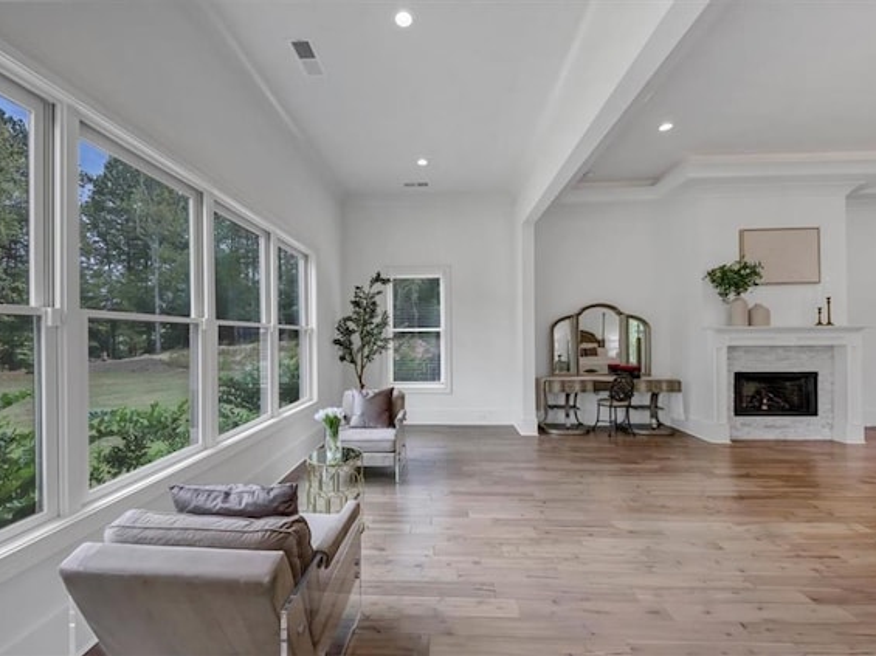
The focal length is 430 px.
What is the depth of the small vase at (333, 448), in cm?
325.6
